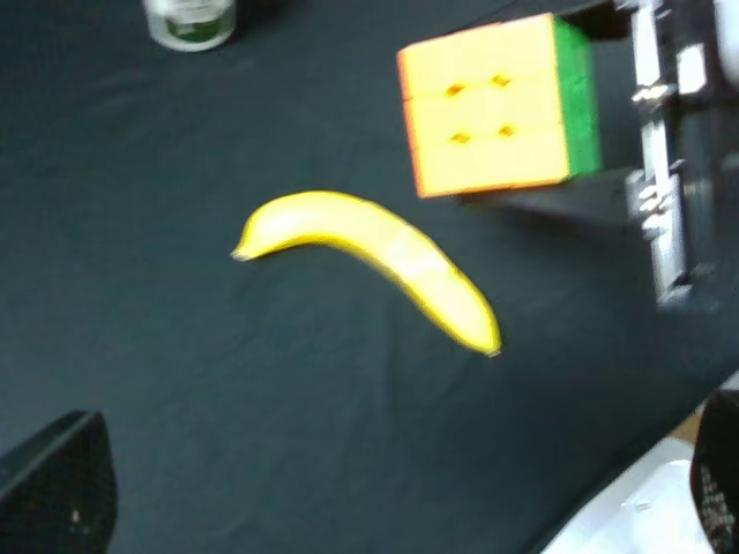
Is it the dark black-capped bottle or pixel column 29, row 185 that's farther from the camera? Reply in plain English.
I can't find the dark black-capped bottle in this picture.
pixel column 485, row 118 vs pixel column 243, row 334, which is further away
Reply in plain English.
Pixel column 243, row 334 lies farther out.
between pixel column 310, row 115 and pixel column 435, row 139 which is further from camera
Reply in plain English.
Looks like pixel column 310, row 115.
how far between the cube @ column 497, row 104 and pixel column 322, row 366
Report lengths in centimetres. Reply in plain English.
My estimate is 26.4 centimetres.
